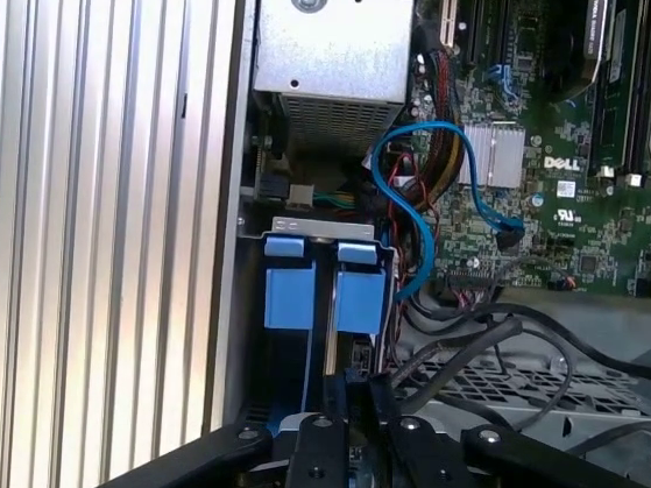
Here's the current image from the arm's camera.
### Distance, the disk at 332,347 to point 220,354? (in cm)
About 5.0 centimeters.

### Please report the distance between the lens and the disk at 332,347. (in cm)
About 20.6 centimeters.

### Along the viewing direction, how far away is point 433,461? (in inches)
About 3.4 inches.

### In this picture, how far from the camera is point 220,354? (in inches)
About 7.3 inches.

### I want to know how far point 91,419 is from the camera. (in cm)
About 34.4 centimeters.

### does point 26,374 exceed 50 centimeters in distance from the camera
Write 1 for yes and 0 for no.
0

